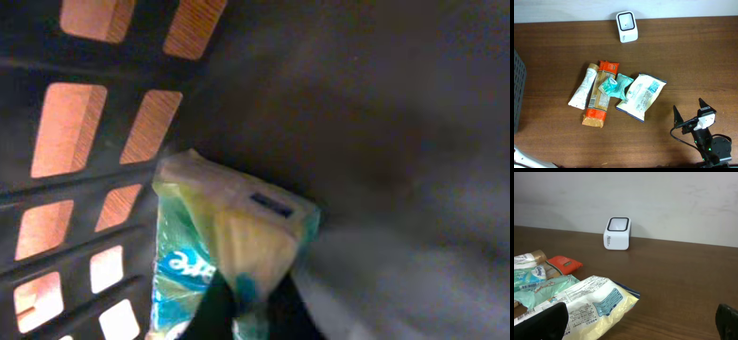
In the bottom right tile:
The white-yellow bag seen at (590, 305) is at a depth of 27 centimeters.
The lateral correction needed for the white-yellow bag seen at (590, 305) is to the left.
